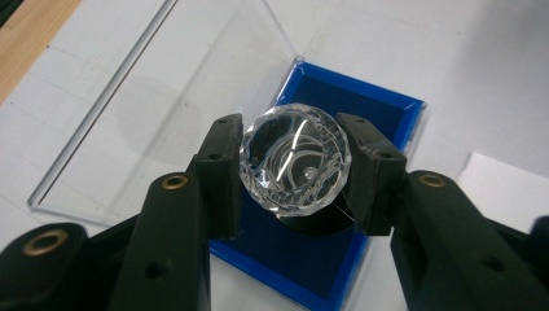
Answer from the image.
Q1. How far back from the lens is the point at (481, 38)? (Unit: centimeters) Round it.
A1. 19 cm from the camera.

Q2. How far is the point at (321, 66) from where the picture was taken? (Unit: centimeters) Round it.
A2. The depth is 20 cm.

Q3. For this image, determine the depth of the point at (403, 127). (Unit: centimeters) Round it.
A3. That's 16 cm.

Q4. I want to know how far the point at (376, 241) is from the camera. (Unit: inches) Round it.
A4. Looks like 6 in.

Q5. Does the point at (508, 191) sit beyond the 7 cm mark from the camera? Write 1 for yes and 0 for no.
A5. 1

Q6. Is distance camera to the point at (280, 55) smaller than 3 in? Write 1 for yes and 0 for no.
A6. 0

